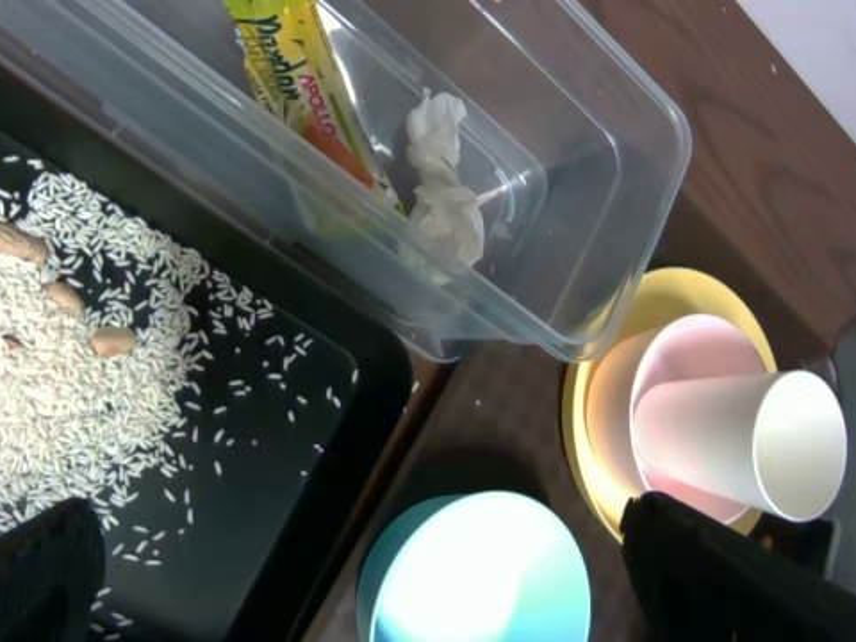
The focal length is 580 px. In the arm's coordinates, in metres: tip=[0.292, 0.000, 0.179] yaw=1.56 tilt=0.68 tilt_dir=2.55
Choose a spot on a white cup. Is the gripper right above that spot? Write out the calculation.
White cup: pixel (740, 436)
Going straight down, the gripper lands at: (192, 431)
Gap right in the picture: about 0.247 m
Gap up in the picture: about -0.001 m
Picture right, in the arm's axes = (cos(yaw), sin(yaw)) = (cos(1.56), sin(1.56)) = (0.011, 1.000)
Picture up, in the arm's axes = (-sin(yaw), cos(yaw)) = (-1.000, 0.011)
Move = gap right * picture right + gap up * picture up = 0.247 * (0.011, 1.000) + (-0.001) * (-1.000, 0.011) = (0.004, 0.247) m
Goal = tip + move = (0.292, 0.000) + (0.004, 0.247) = (0.296, 0.247) m
Length of the move = sqrt(0.004^2 + 0.247^2) = 0.247 m
Lined up (within 0.02 m)? 0.247 >= 0.02, so no
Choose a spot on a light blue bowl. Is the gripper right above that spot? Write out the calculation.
Light blue bowl: pixel (475, 576)
Going straight down, the gripper lands at: (192, 431)
Gap right in the picture: about 0.147 m
Gap up in the picture: about -0.079 m
Picture right, in the arm's axes = (cos(yaw), sin(yaw)) = (cos(1.56), sin(1.56)) = (0.011, 1.000)
Picture up, in the arm's axes = (-sin(yaw), cos(yaw)) = (-1.000, 0.011)
Move = gap right * picture right + gap up * picture up = 0.147 * (0.011, 1.000) + (-0.079) * (-1.000, 0.011) = (0.081, 0.146) m
Goal = tip + move = (0.292, 0.000) + (0.081, 0.146) = (0.373, 0.146) m
Length of the move = sqrt(0.081^2 + 0.146^2) = 0.167 m
Lined up (within 0.02 m)? 0.167 >= 0.02, so no
